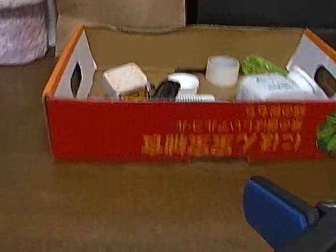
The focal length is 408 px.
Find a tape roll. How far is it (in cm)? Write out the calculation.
Position in the image: (222, 70)
Edge pixels: (205, 72), (239, 72)
Span in the image = 239 - 205 = 34 px
True span ≈ 4.8 cm
Depth = focal length · true span / span in the image = 408 · 4.8 / 34 = 57.6 cm
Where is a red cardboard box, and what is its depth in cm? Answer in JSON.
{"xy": [204, 141], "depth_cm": 37.3}
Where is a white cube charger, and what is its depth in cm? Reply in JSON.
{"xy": [126, 81], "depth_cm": 44.2}
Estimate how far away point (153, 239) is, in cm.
29.7
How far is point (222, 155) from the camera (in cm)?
38.0
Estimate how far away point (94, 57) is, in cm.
59.2
